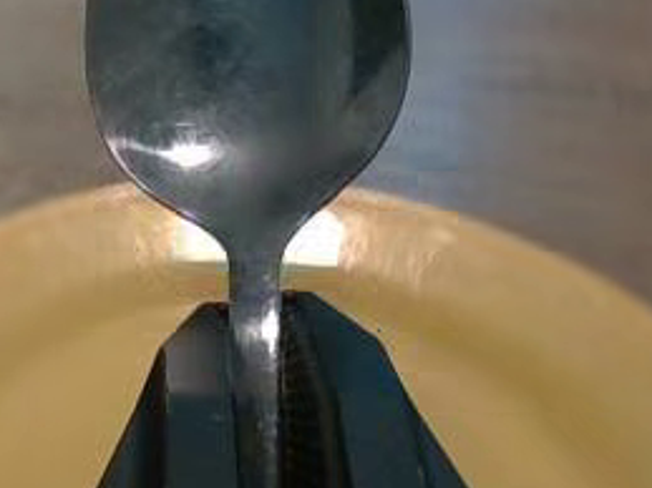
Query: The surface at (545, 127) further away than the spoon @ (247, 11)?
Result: yes
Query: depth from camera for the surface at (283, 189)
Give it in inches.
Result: Its depth is about 4.8 in.
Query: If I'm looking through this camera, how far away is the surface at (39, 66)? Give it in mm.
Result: Its depth is about 335 mm.
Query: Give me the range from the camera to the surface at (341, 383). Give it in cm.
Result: Maybe 9.0 cm.
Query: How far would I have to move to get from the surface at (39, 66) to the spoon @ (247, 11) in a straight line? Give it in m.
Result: I'd say 0.232 m.
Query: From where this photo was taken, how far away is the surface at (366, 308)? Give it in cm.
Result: 23.5 cm from the camera.
